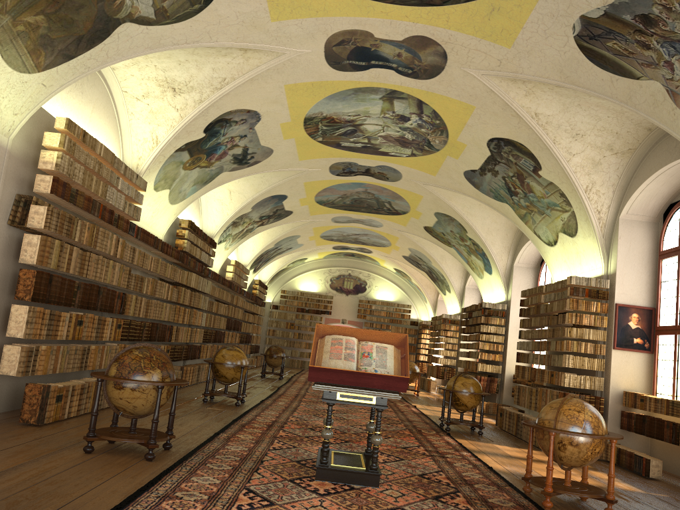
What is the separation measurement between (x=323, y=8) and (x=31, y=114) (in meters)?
5.05

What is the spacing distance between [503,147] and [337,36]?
203 inches

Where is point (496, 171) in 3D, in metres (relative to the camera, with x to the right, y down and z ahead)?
(4.11, -2.50, 15.47)

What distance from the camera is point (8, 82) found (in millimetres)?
8219

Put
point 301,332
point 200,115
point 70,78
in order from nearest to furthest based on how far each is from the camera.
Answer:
point 70,78, point 200,115, point 301,332

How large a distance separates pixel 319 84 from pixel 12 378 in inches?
331

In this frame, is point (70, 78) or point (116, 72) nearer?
point (70, 78)

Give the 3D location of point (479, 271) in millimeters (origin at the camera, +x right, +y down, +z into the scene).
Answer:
(5547, 178, 23366)

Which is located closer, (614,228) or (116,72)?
(116,72)

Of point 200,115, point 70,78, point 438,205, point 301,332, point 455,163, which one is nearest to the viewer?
point 70,78

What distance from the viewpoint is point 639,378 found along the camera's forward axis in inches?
498

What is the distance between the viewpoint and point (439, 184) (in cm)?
1865

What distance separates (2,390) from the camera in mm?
9571

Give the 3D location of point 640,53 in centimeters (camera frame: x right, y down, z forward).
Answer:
(446, -316, 874)

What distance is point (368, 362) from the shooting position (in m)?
7.40

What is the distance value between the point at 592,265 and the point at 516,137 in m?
3.61

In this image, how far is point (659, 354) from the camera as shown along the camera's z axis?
12498 mm

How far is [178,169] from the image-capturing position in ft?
48.2

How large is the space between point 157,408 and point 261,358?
2701 cm

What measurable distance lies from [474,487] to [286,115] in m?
9.89

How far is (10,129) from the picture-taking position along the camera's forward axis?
28.6 feet

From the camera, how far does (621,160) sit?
1254 centimetres
